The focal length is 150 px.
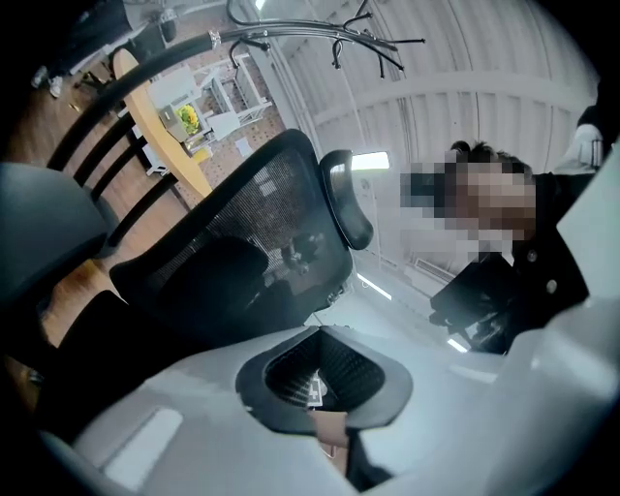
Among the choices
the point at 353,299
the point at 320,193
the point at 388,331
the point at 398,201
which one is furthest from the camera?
the point at 353,299

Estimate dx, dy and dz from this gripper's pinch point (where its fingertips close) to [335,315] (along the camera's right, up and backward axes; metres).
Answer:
(0.612, -1.774, -3.776)

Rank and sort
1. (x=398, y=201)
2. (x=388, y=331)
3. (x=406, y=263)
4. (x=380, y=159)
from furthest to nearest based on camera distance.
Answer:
1. (x=388, y=331)
2. (x=406, y=263)
3. (x=398, y=201)
4. (x=380, y=159)

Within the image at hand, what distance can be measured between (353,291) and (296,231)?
4.236 m

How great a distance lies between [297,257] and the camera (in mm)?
383

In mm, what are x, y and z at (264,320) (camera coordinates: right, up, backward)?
(-123, -177, -339)

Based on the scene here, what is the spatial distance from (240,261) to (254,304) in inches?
4.40

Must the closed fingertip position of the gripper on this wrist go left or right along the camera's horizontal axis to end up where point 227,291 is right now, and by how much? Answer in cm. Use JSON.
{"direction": "left", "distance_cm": 18.0}

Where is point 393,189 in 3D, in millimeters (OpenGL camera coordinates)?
(1202, 918, -1940)

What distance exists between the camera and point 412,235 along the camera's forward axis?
7.025 feet

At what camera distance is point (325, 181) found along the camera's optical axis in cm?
37.3

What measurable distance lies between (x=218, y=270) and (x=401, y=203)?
2.418 meters

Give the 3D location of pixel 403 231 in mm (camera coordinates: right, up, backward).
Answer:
(1519, 329, -2236)

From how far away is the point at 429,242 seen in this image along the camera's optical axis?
1.934m

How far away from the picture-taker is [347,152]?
1.142 ft

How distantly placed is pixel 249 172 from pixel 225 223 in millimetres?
103

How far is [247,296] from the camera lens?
295mm

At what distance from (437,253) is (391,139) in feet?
5.924

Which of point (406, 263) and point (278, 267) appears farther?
point (406, 263)

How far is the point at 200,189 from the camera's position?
0.463 meters

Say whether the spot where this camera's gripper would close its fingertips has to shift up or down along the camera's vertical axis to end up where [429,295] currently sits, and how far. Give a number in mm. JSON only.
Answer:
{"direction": "down", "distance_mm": 807}

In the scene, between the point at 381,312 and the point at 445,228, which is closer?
the point at 445,228

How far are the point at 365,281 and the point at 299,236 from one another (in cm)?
361.8

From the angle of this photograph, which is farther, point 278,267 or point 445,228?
point 445,228

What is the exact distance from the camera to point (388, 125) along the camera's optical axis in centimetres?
138.0

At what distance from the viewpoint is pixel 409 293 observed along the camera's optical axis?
277.4 cm

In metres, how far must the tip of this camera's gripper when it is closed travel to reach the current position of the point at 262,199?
0.251
